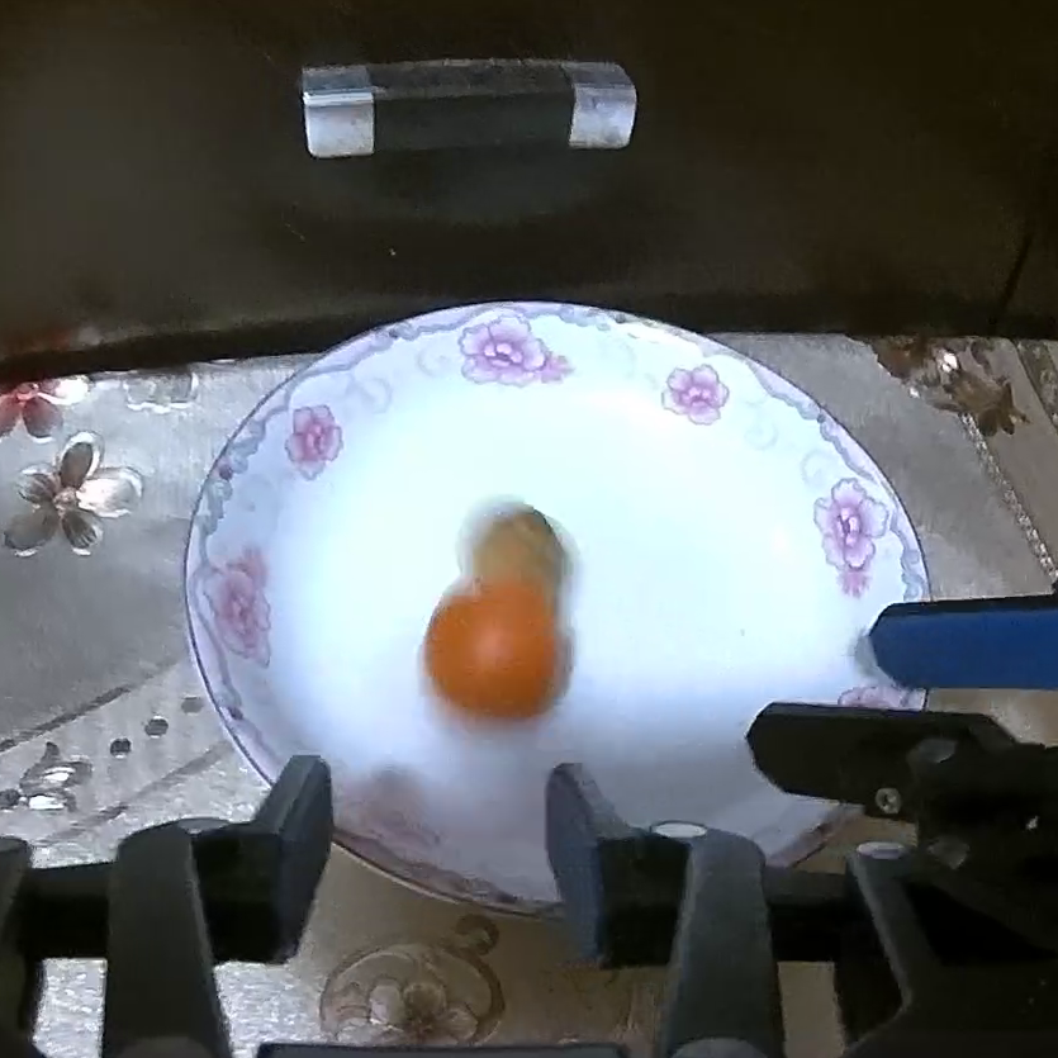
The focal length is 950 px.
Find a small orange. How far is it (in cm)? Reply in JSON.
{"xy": [492, 641], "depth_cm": 21.1}
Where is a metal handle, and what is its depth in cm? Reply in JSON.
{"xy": [407, 103], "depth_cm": 22.2}
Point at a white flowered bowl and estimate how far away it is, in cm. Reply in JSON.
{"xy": [738, 537], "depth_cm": 25.1}
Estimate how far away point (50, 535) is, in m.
0.255
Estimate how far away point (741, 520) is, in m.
0.253
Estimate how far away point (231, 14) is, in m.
0.211
